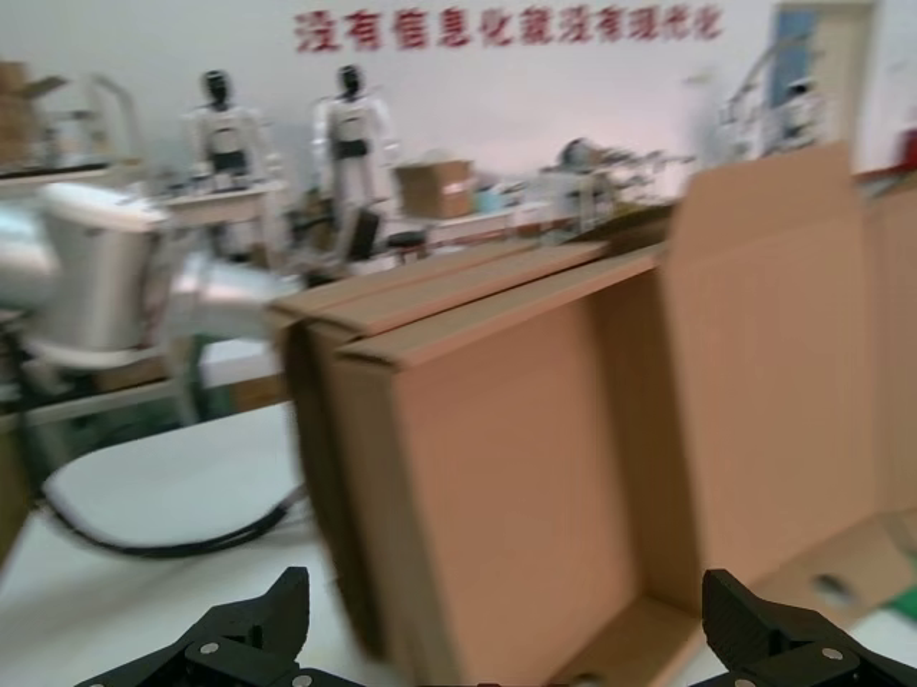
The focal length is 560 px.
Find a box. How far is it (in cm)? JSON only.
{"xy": [437, 192], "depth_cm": 288.7}
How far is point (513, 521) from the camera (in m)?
0.32
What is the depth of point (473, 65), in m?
4.55
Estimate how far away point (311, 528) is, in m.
0.51
